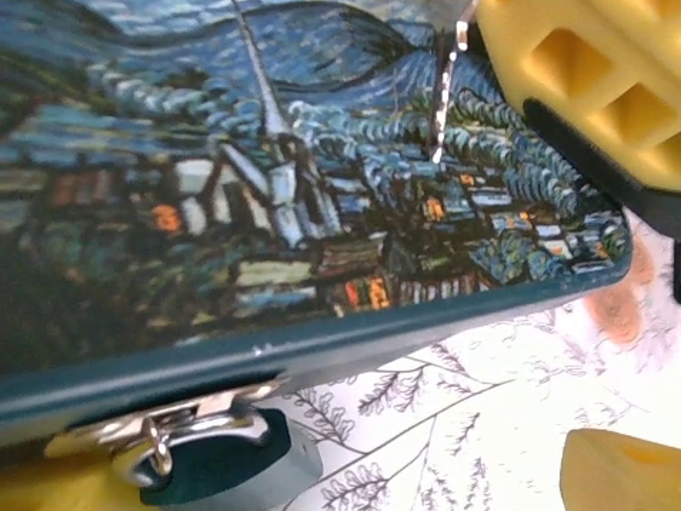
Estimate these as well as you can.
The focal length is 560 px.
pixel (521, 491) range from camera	16.1 centimeters
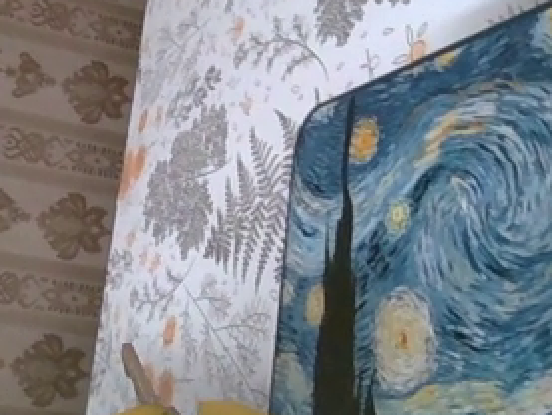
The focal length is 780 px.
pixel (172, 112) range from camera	60.3 centimeters
